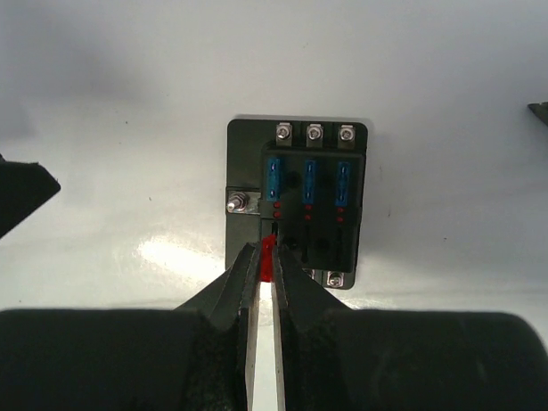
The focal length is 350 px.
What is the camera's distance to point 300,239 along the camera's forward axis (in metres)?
0.162

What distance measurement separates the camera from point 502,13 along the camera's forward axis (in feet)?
0.487

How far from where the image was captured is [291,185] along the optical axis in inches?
6.19

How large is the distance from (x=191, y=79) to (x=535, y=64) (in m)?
0.158

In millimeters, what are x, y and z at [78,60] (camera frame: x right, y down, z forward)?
(-108, -80, 192)

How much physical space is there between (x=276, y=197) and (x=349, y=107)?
0.185ft

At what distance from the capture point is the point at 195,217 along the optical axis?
19.4 cm

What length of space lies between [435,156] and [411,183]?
16 mm

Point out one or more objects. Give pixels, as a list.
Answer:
- small red fuse (267, 258)

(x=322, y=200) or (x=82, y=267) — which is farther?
(x=82, y=267)

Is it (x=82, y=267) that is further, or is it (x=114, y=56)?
(x=82, y=267)

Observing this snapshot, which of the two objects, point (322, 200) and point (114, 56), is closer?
point (322, 200)

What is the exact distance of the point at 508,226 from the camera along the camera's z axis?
163mm

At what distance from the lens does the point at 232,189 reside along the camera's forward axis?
18.1 cm

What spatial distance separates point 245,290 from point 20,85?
0.199 m

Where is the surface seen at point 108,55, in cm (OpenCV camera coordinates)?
(-9.0, -8.1, 18.8)

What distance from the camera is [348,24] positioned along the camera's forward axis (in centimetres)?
16.1

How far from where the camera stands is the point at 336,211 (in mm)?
156
